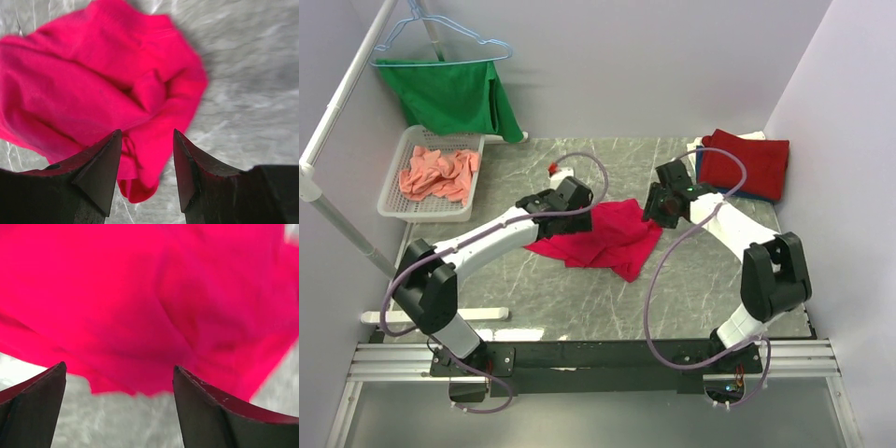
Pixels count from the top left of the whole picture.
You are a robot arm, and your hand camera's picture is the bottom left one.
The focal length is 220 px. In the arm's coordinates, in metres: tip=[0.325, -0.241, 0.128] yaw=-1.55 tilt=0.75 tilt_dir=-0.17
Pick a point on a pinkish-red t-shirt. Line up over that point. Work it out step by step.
Pinkish-red t-shirt: at (117, 291)
Where the gripper would land: (107, 345)
Error right in the picture ≈ 0.012 m
Error up in the picture ≈ 0.060 m
Picture right, in the arm's axes = (cos(yaw), sin(yaw)) = (cos(-1.55), sin(-1.55)) = (0.021, -1.000)
Picture up, in the arm's axes = (-sin(yaw), cos(yaw)) = (1.000, 0.021)
Move = error right · picture right + error up · picture up = 0.012 · (0.021, -1.000) + 0.060 · (1.000, 0.021) = (0.060, -0.011) m
Target = tip + move = (0.325, -0.241) + (0.060, -0.011) = (0.385, -0.252) m
Length of the move = √(0.060² + (-0.011)²) = 0.061 m
Lined up to begin with (within 0.02 m)? 0.061 ≥ 0.02, so no
